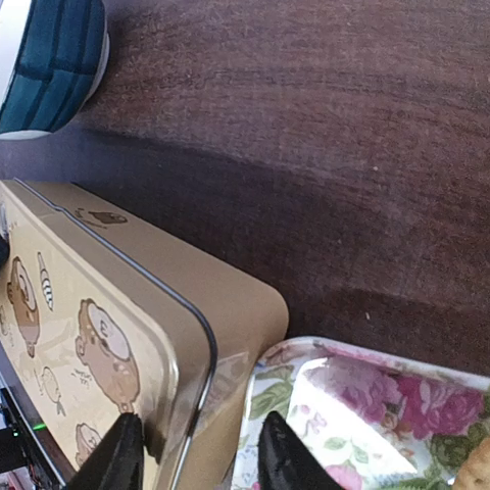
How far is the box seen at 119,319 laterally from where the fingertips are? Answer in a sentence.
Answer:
Laterally, the box seen at 119,319 lies away from the gripper tips by 2.2 cm to the left.
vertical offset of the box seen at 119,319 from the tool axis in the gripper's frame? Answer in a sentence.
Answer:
To bring the jaws onto the box seen at 119,319 vertically in the wrist view, the gripper should travel 3.1 cm up.
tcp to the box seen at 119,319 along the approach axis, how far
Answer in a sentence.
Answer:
Along the tool axis, the box seen at 119,319 sits beyond the tool tip by 1.3 cm.
